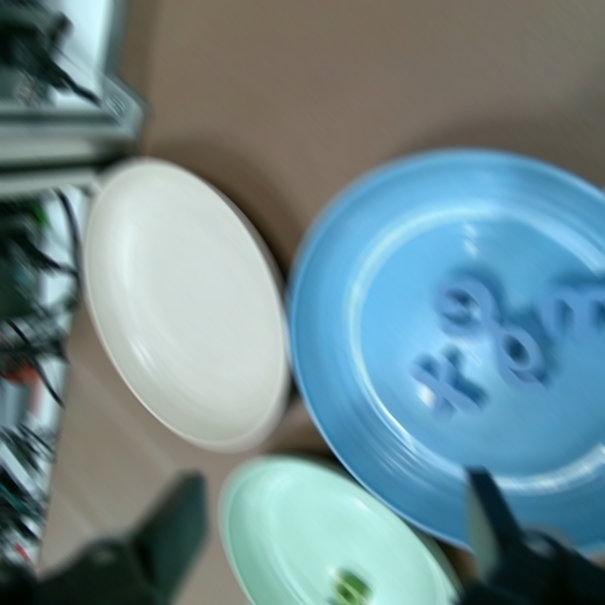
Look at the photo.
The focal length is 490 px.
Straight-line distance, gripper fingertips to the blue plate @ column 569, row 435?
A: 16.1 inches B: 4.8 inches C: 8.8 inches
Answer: B
